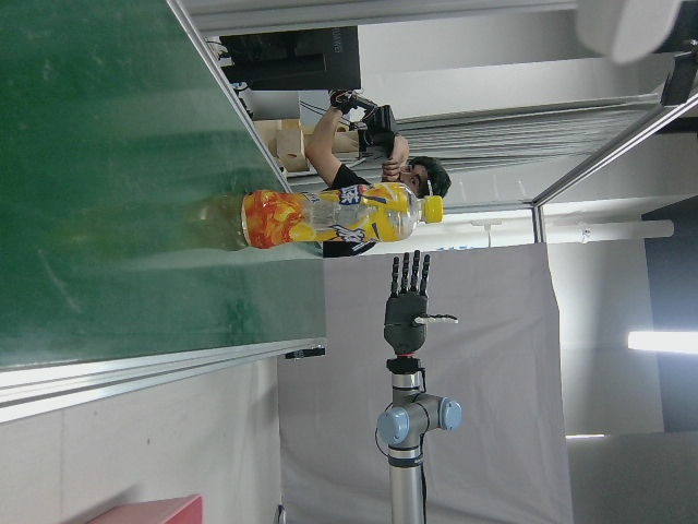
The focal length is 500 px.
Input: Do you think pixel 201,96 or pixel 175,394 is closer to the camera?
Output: pixel 201,96
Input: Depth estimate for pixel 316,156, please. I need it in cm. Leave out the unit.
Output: 190.7
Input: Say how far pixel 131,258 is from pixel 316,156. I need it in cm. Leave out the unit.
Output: 166.4
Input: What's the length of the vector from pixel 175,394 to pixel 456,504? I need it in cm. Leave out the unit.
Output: 112.3
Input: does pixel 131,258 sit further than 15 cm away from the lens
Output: Yes.
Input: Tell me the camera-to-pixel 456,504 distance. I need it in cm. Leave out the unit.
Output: 158.9
